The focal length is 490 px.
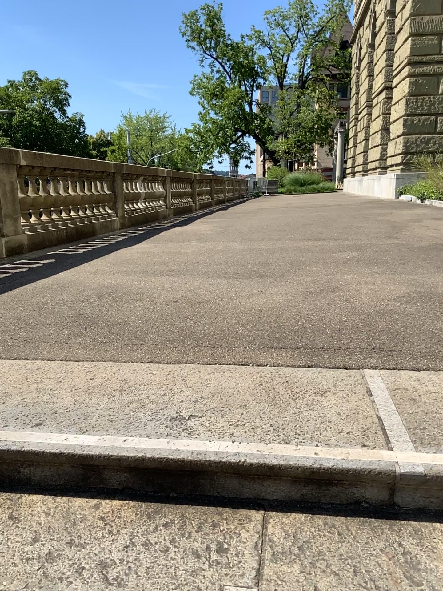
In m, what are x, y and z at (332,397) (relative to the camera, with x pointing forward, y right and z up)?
(1.58, 0.36, -0.35)

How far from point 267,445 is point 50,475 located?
2.05 ft

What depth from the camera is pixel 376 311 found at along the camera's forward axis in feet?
8.40

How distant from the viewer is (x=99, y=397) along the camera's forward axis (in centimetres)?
161

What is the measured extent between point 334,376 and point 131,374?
738 millimetres

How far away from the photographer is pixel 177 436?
1.36 meters

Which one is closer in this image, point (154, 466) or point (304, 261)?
point (154, 466)

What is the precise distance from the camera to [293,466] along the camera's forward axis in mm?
1246

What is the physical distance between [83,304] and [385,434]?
2.00 meters

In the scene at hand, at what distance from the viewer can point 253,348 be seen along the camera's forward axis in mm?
2008

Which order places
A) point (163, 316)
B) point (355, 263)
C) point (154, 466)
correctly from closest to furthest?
point (154, 466) → point (163, 316) → point (355, 263)

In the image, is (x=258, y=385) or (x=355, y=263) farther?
(x=355, y=263)

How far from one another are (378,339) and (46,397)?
1359 millimetres

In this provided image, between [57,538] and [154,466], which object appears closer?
[57,538]

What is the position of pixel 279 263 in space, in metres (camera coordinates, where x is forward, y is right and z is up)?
(4.13, 0.49, 0.22)

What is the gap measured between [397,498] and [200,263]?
3.22 meters

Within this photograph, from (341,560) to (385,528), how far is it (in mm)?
164

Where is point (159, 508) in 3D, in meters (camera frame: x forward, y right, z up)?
(1.28, -0.16, -0.57)

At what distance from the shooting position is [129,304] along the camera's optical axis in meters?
2.85

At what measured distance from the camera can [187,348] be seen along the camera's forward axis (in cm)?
202

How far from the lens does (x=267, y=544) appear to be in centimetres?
115

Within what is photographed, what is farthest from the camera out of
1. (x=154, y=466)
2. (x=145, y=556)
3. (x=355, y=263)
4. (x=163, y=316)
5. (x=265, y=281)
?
(x=355, y=263)

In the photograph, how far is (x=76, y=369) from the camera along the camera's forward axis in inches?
73.1
